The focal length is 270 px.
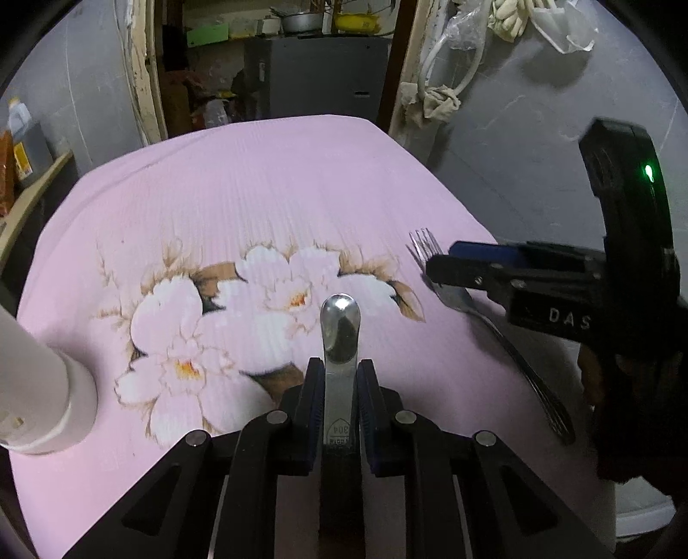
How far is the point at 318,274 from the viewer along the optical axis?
0.539 feet

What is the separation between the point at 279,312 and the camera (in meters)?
0.145

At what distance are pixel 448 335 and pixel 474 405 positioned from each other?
46 mm

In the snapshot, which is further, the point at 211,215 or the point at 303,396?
the point at 211,215

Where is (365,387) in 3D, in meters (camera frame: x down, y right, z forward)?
(0.035, 0.010, 0.103)

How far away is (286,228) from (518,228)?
657 millimetres

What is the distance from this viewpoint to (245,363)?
0.125 meters

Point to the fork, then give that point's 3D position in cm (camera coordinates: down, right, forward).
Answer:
(495,327), at (1.9, 10.6, 15.9)

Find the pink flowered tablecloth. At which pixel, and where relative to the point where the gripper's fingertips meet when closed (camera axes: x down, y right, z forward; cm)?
(258,207), offset (-10.7, -6.3, 6.1)

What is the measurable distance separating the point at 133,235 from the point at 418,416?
224 millimetres

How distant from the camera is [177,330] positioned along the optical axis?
0.422ft

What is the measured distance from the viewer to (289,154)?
24.2cm

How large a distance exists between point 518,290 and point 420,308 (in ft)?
0.232

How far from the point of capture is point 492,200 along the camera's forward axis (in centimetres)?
62.0

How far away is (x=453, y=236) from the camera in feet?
0.679

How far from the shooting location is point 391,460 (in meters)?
0.068

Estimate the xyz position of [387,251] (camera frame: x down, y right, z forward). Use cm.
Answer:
(-3.5, 3.4, 18.5)

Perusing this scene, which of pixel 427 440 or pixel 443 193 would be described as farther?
pixel 443 193

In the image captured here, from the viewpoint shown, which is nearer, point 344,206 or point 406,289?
point 406,289

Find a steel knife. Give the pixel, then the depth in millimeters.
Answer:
[341, 327], 137 millimeters
